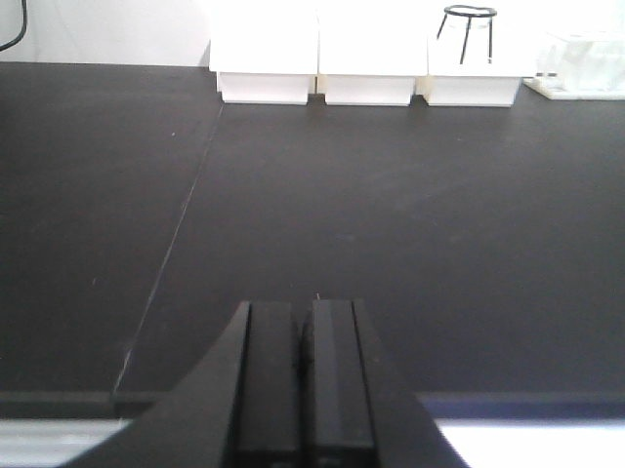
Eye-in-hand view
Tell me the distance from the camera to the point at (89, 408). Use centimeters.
28.8

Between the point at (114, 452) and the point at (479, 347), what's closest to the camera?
point at (114, 452)

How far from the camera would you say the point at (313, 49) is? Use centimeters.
70.5

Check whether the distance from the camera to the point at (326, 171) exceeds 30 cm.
yes

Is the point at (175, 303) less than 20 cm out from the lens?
no

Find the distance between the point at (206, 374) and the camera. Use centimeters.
8.6

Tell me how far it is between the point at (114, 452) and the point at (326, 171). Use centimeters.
49.1

